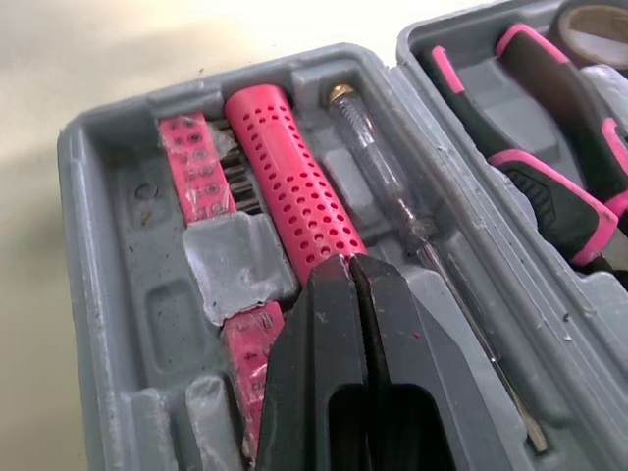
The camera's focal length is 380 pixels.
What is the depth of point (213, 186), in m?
0.123
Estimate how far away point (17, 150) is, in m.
0.157
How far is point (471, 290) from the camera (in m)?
0.110
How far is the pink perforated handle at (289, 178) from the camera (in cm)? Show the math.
Physical size ≈ 2.0 cm
Edge pixels: (262, 193), (317, 164)
Size in pixels = sqrt((317 - 262)^2 + (193 - 164)^2) = 62 px
Depth = focal length * physical size / size in pixels = 380 * 2.0 / 62 = 12.3 cm
